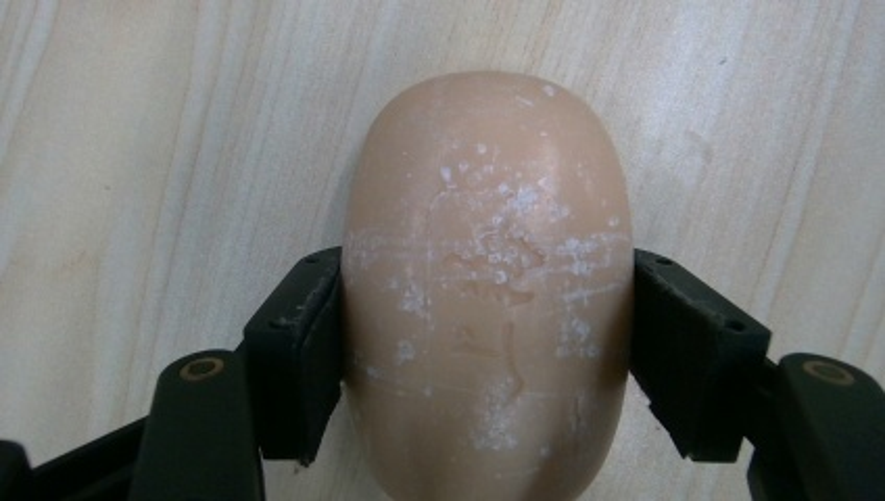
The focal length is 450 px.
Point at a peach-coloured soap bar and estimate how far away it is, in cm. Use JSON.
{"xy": [487, 272], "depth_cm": 7.1}
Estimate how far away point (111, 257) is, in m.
0.107
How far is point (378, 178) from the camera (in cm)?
7.8
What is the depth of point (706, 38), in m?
0.105
